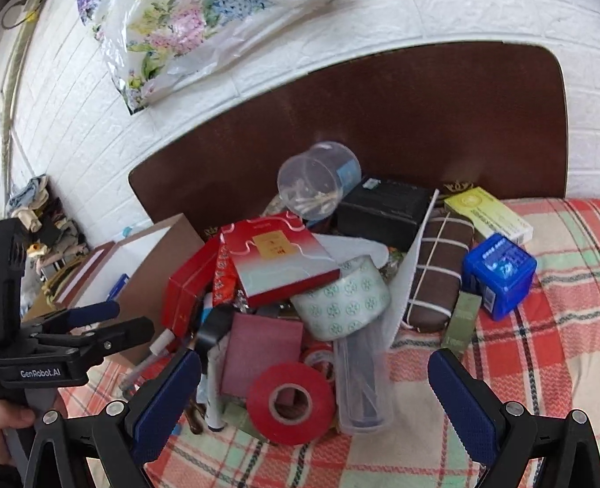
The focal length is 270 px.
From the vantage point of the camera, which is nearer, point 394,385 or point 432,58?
point 394,385

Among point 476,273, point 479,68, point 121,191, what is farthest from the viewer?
point 121,191

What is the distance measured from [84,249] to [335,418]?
3.537 feet

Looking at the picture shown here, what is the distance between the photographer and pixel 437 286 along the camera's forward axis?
0.222 metres

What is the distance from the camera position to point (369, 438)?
0.566 feet

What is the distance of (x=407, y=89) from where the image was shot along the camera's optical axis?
29.1 centimetres

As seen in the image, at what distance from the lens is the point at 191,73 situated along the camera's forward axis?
36.3cm

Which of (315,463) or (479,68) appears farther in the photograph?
(479,68)

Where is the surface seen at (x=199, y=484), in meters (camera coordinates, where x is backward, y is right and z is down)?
(-0.177, -0.107, 0.234)

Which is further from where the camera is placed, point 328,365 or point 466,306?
point 328,365

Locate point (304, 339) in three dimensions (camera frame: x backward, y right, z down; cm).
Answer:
(-25.1, 0.4, 9.2)

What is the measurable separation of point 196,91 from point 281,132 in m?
0.182

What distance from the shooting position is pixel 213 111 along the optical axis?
1.366 ft

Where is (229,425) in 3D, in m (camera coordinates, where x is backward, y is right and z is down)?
(-0.231, -0.078, 0.187)

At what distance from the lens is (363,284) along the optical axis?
22.4 cm

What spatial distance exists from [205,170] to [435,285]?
16.83 inches

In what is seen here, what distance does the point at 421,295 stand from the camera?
22.3cm

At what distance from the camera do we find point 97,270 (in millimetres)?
521

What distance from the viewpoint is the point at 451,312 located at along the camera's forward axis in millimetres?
206

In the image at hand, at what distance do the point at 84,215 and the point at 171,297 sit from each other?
76.4 centimetres

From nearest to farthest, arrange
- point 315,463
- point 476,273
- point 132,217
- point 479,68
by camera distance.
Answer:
point 315,463 < point 476,273 < point 479,68 < point 132,217

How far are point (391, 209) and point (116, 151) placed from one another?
0.623 m
